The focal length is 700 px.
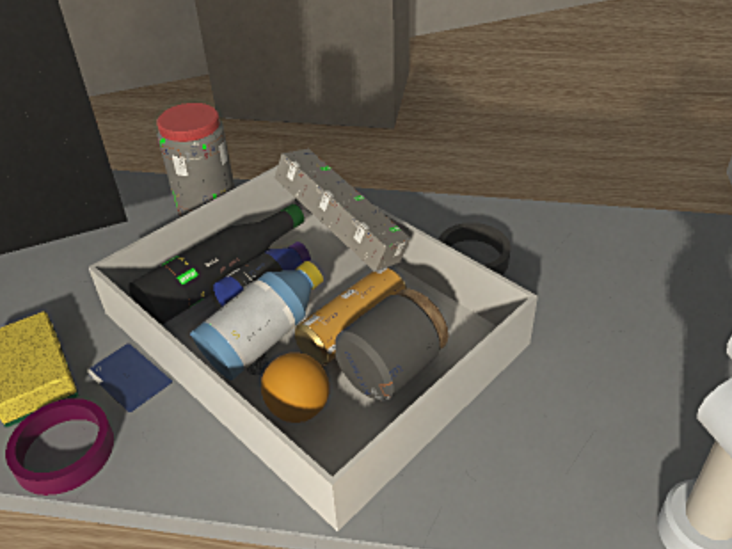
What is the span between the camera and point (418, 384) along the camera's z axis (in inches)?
29.65

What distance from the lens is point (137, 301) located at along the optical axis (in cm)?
82.4

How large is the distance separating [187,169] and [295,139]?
175.8 cm

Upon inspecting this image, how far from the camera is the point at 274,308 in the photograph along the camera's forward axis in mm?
727

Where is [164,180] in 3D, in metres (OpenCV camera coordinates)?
(-0.302, -0.142, 1.059)

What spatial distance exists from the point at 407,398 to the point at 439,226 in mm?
296

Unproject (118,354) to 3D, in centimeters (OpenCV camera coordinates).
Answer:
(-27.8, 8.9, 80.4)

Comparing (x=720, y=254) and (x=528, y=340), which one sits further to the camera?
(x=720, y=254)

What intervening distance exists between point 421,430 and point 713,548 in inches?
10.30

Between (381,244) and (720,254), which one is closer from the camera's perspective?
(381,244)

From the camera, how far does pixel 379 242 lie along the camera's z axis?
781mm

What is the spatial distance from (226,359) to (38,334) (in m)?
0.24

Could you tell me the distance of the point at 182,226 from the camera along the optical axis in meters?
0.87

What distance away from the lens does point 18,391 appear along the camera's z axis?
2.384ft

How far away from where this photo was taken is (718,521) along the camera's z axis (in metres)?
0.57

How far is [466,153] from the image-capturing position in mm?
2518
